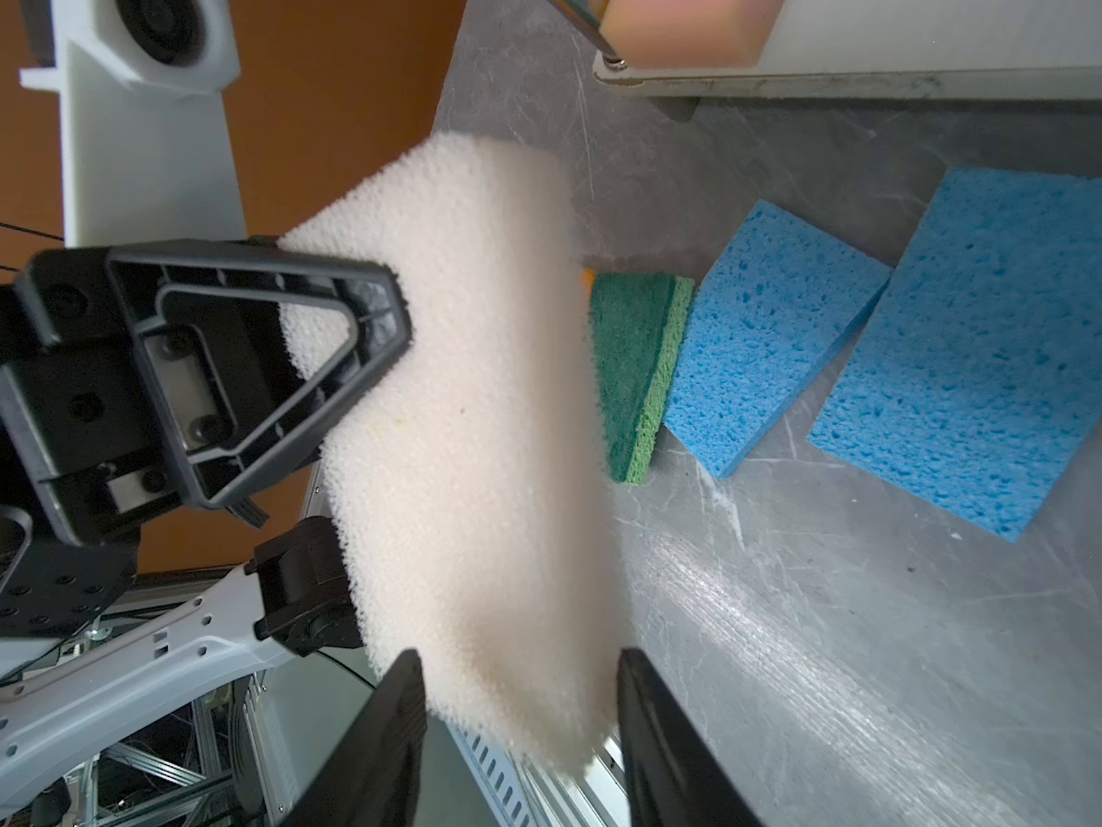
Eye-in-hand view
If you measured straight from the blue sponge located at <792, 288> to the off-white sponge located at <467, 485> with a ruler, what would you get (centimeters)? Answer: 21.4
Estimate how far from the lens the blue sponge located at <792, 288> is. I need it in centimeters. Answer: 23.3
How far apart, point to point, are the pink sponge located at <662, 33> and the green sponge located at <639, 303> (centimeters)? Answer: 12.0
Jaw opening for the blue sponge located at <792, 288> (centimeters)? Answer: 7.3
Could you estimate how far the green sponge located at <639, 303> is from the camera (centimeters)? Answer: 27.5
